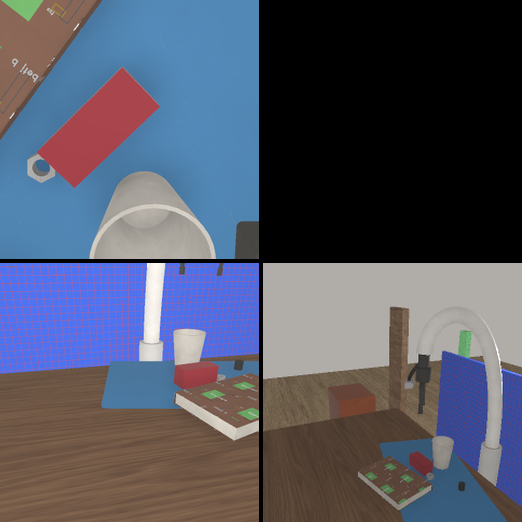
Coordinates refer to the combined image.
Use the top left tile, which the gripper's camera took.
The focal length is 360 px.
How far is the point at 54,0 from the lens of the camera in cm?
29.5

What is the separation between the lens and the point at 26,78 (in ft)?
1.007

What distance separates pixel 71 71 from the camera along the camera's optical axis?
13.14 inches

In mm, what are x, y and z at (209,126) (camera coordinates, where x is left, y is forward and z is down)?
(-77, 346, -2)

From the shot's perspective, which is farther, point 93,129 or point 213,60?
point 213,60

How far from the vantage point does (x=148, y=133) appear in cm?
34.6

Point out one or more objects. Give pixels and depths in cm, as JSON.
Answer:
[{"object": "block", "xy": [98, 127], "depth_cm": 29.5}, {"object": "cup", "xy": [150, 224], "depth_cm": 36.0}, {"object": "nut", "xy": [37, 172], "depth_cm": 34.4}]

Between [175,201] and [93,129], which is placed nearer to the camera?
[175,201]

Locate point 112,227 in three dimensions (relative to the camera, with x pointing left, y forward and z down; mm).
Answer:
(15, 324, 88)

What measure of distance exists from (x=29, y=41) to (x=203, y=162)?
19.5cm

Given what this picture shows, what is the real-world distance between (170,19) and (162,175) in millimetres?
147

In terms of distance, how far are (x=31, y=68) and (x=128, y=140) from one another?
11.1 cm

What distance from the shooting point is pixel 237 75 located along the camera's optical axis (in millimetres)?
337

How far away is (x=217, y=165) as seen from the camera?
0.353 meters

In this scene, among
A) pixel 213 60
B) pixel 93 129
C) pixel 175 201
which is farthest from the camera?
pixel 213 60

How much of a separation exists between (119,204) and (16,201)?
0.461ft

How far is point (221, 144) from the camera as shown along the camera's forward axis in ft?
1.146

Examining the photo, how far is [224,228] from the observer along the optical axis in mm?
366
